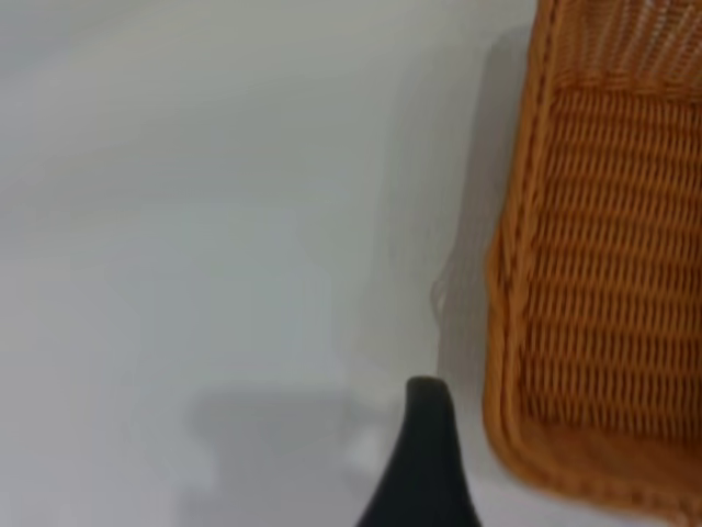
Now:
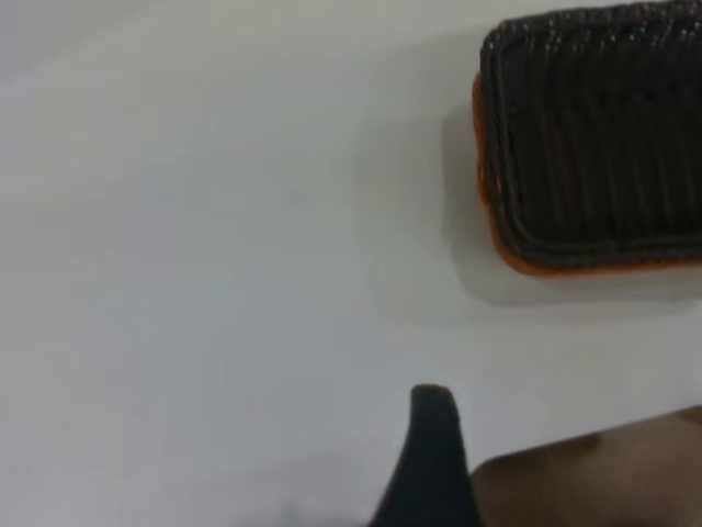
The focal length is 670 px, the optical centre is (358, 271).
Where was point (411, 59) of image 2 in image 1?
[441, 162]
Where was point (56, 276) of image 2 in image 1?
out of view
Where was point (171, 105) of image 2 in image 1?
[86, 240]
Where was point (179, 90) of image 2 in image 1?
[97, 215]
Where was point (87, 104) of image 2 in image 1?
out of view
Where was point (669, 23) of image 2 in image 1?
out of view
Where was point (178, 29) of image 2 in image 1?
[95, 117]
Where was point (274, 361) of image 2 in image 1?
out of view
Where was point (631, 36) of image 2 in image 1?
out of view
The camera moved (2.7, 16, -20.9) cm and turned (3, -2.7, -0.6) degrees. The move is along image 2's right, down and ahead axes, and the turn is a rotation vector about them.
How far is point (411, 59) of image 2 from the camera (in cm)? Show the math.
In image 1: (441, 162)
Lens distortion: small
Without the rotation = (441, 162) rotated by (-3, 2.7, 0.6) degrees = (474, 198)
Disparity in y = 198 - 59 = 139 px
Pixels from centre = 198 - 271 = -73 px
Depth = (focal length * move down - pixels from centre * move ahead) / disparity = (670 * 16 - (-73) * (-20.9)) / 139 = (10720 - 1525.7) / 139 = 9194.3 / 139 = 66.1 cm
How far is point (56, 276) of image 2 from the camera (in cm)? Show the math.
In image 1: out of view, so can't triangulate
Estimated depth ~ 59.7 cm
